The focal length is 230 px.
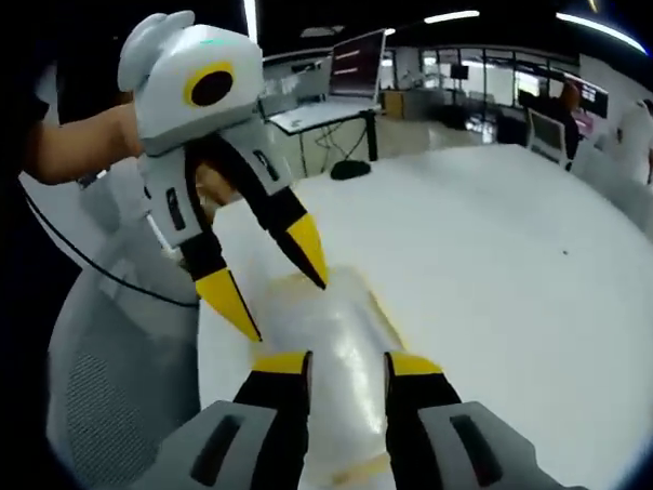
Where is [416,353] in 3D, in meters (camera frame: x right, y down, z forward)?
(0.090, 0.109, 0.200)

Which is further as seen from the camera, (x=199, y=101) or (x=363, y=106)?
(x=363, y=106)

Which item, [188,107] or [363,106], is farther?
[363,106]

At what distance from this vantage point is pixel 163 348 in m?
0.231

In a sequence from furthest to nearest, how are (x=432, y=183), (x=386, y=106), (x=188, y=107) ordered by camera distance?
(x=386, y=106) → (x=432, y=183) → (x=188, y=107)

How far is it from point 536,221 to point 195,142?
20.84 inches

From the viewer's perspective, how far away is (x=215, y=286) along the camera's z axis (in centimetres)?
11.3

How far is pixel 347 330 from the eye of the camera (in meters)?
0.237

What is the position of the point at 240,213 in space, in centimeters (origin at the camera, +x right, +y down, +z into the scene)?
(-19.6, -7.2, 49.3)

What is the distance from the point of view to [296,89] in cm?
442.6

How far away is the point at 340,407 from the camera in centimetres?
17.4

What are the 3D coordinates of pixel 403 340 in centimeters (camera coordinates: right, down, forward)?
(7.9, 9.9, 21.4)

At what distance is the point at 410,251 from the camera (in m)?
0.311

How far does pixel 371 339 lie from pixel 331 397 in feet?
0.246

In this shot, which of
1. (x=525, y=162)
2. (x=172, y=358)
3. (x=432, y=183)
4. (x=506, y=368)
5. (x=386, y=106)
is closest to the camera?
(x=506, y=368)

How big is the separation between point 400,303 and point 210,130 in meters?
0.250

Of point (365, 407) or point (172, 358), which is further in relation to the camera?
point (172, 358)

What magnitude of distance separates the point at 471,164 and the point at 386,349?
1.884 feet

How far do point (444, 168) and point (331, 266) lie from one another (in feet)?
1.411

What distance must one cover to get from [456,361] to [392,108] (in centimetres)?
517.5

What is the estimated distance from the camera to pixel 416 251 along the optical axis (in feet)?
1.013

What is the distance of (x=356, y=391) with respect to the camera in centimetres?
18.4

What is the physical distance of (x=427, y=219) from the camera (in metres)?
0.362
